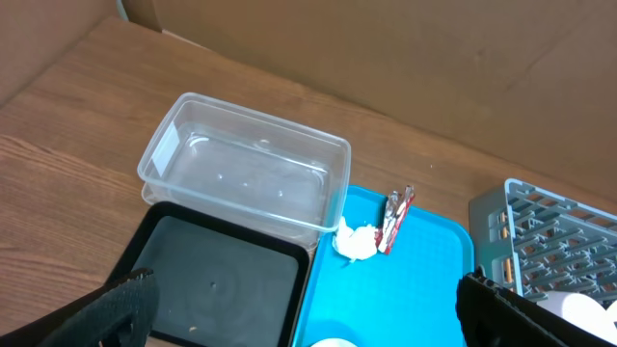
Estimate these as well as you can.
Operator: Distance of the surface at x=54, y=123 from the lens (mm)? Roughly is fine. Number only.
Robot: 565
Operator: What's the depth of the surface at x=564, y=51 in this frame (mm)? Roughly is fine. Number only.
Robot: 548
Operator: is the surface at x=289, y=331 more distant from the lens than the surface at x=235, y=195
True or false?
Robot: False
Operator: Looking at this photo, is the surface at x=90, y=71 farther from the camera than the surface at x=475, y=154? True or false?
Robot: False
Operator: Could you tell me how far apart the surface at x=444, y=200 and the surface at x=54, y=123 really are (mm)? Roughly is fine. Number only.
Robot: 788
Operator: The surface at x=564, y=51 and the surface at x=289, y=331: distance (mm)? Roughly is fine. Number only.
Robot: 667
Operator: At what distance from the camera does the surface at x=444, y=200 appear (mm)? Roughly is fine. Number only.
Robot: 688
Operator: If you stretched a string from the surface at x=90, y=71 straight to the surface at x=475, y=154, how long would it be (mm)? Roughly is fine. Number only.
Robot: 898
